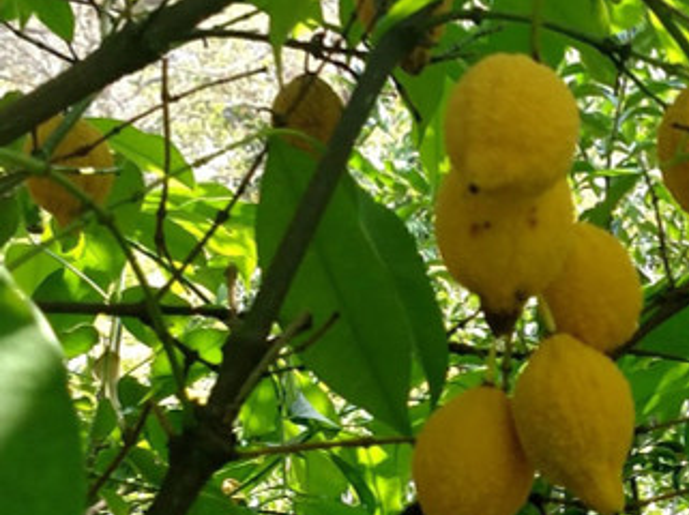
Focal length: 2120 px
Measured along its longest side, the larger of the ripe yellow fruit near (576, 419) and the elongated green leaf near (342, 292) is the elongated green leaf.
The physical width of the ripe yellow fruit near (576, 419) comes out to 3.9 centimetres.
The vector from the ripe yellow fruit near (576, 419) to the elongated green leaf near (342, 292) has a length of 15.0 centimetres.
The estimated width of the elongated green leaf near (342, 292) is 5.0 centimetres.
